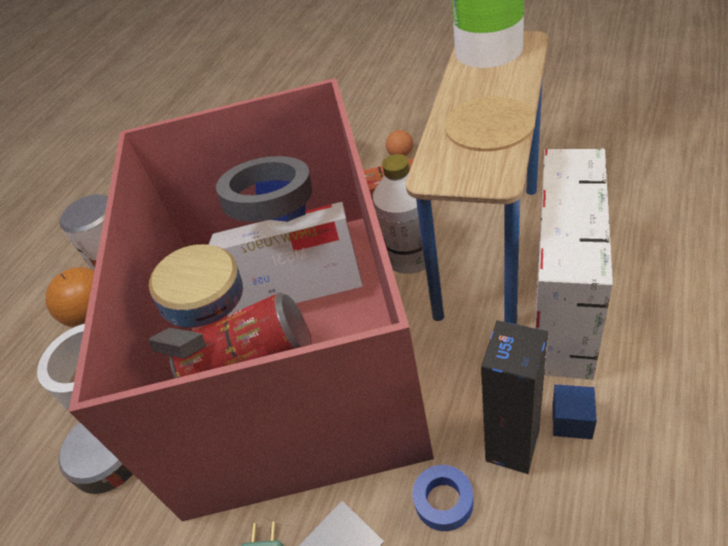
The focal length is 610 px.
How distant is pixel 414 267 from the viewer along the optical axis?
2.547ft

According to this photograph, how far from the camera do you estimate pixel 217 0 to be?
1.494 metres

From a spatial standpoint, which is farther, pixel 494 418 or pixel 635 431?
pixel 635 431

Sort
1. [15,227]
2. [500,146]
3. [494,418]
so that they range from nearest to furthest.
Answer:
[494,418]
[500,146]
[15,227]

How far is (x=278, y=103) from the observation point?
2.349 ft

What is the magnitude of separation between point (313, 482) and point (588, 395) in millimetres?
281

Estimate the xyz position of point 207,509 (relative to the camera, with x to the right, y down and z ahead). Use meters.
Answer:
(-0.154, 0.233, 0.602)

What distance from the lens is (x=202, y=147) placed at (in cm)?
74.0

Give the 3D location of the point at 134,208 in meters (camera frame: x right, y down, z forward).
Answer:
(-0.256, -0.071, 0.678)

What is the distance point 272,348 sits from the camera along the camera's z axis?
21.81 inches

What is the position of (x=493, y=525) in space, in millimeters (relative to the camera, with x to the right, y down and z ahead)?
(119, 232, 559)

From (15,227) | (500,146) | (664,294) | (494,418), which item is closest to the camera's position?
(494,418)

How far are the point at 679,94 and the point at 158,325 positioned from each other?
83.1 centimetres

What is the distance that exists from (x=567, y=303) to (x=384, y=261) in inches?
7.22

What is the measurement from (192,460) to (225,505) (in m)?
0.099

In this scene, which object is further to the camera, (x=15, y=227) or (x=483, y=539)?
(x=15, y=227)

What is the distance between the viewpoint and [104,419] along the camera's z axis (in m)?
0.467

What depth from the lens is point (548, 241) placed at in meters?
0.574

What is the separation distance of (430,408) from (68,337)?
0.446 metres

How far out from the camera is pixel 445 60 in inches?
44.26

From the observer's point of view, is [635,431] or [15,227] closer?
[635,431]

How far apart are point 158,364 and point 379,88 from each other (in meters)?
0.673

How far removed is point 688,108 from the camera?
914 millimetres
